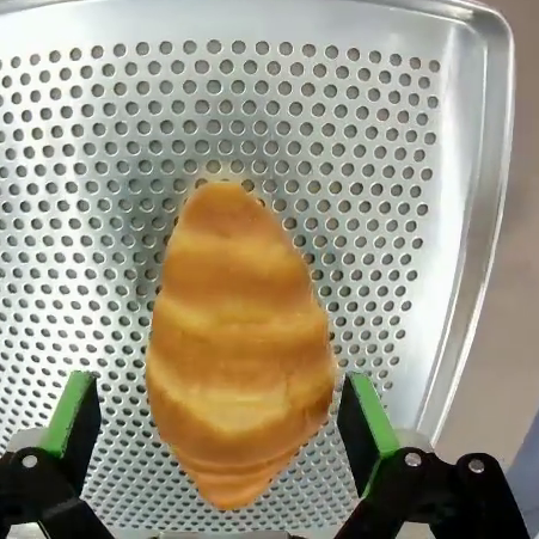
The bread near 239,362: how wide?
around 59 mm

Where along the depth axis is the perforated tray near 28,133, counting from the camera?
around 147 mm

